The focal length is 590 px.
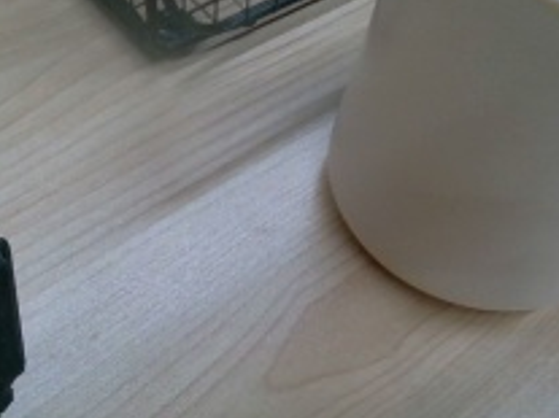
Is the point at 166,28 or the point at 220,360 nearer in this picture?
the point at 220,360

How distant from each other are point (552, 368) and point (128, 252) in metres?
0.12

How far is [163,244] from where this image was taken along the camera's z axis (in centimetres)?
16.0

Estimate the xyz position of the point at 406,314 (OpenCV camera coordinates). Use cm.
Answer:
(3.4, 2.8, 15.8)

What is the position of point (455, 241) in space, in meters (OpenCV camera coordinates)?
(0.040, 0.007, 0.136)

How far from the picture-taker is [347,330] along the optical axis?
153mm

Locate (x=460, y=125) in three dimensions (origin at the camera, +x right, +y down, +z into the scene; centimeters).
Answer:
(3.4, -1.6, 11.4)

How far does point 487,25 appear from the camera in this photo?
0.323 ft

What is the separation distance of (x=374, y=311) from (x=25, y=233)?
0.10 meters

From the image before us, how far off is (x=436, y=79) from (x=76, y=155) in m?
0.11

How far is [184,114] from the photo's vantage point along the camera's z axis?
186mm

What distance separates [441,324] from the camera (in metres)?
0.16

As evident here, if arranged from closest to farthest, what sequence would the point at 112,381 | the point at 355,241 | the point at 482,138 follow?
the point at 482,138
the point at 112,381
the point at 355,241

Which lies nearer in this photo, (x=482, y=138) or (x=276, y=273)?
(x=482, y=138)

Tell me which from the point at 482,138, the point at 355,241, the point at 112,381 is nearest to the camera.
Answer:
the point at 482,138

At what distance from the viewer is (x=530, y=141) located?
0.11 metres

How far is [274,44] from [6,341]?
155 millimetres

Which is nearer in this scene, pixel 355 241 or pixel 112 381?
pixel 112 381

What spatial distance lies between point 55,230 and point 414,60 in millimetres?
103

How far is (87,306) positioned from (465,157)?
0.319 feet

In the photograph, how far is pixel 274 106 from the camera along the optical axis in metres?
0.19

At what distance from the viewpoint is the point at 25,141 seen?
6.80 inches

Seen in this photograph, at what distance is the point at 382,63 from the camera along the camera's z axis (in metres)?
0.13
